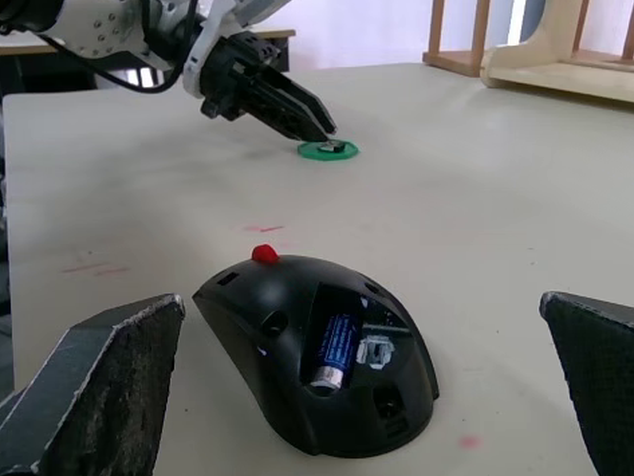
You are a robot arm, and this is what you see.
the battery measured width: 11 mm
farther from viewpoint the green disc vs the battery: the green disc
